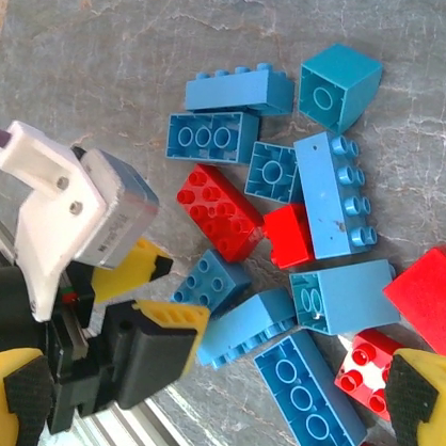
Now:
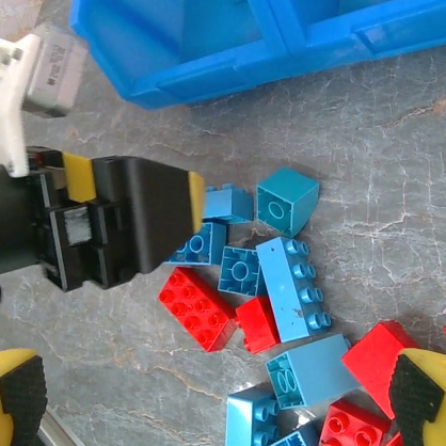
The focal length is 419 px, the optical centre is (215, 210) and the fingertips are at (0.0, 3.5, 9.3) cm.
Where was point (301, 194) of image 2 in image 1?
[357, 79]
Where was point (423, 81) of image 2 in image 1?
out of view
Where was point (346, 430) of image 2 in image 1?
[371, 363]
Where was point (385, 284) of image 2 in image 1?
out of view
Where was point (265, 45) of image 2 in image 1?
out of view
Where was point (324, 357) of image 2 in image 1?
[363, 284]
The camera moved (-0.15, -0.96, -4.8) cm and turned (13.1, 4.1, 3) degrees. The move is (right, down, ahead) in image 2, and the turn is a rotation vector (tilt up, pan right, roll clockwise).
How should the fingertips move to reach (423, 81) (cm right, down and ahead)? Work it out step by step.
In image 1: out of view, so can't triangulate
Depth by eye: about 26.3 cm
Right of the camera: about 13.2 cm
Down from the camera: about -8.2 cm
From the fingertips = (right, down, depth) - fingertips = (13.2, -8.2, 26.3) - (0.0, 3.5, 9.3) = (13.2, -11.7, 17.0) cm
Would the fingertips close on that exact spot? no
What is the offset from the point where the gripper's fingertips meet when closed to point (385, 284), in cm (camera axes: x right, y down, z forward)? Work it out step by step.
In image 1: out of view, so can't triangulate
Depth by eye: about 25.5 cm
Right of the camera = (x - centre x) * depth / focal length = (385 - 215) * 25.5 / 419 = 10.3 cm
Down from the camera = (y - centre y) * depth / focal length = (284 - 210) * 25.5 / 419 = 4.5 cm
From the fingertips = (right, down, depth) - fingertips = (10.3, 4.5, 25.5) - (0.0, 3.5, 9.3) = (10.3, 1.0, 16.2) cm
Would the fingertips close on that exact spot? no
